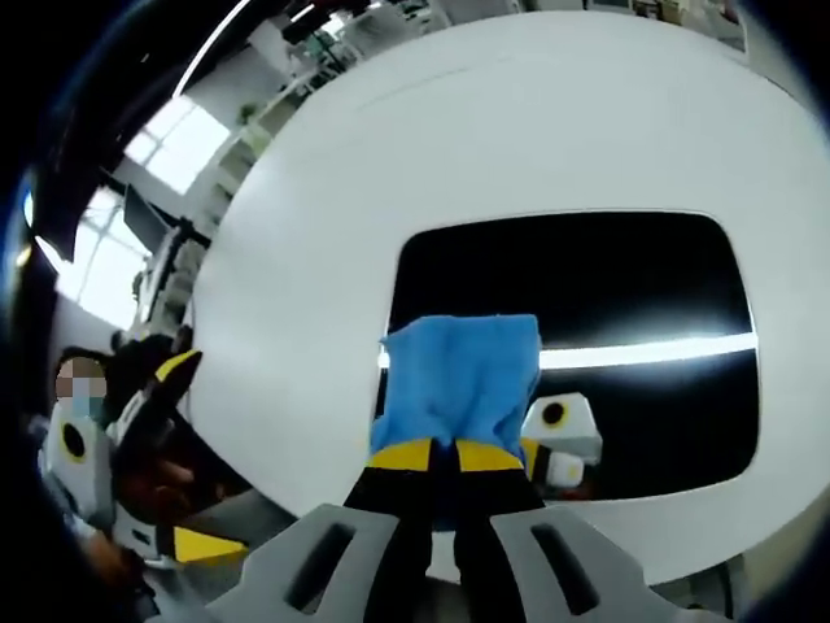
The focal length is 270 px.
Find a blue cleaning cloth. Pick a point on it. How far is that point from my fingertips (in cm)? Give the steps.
Where the fingertips would meet: pixel (451, 427), depth ≈ 12.8 cm
Blue cleaning cloth: pixel (462, 379), depth ≈ 11.1 cm
Ahead = object depth - fingertip depth = 11.1 - 12.8 = -1.7 cm
Right of the fingertips ≈ 0.3 cm
Down from the fingertips ≈ -2.9 cm
Distance = sqrt(ahead^2 + right^2 + down^2) = sqrt((-1.7)^2 + 0.3^2 + (-2.9)^2) = 3.4 cm
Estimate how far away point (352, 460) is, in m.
0.157
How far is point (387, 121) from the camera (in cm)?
30.8
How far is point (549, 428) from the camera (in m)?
0.109
